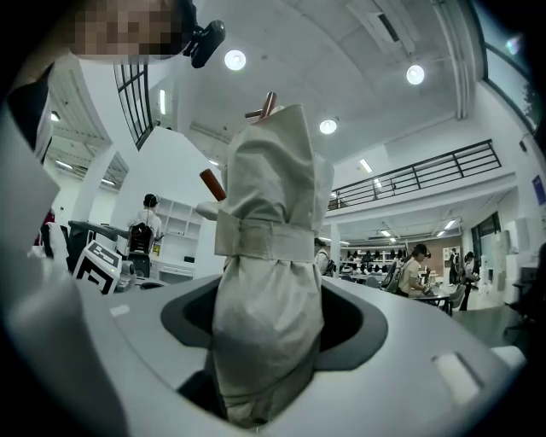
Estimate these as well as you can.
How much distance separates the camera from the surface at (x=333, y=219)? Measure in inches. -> 157.6
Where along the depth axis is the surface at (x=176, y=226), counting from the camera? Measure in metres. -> 2.163
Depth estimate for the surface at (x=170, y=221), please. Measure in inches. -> 82.9
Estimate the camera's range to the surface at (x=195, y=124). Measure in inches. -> 180.7
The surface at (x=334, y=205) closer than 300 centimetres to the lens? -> no
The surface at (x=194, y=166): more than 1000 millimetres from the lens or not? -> yes
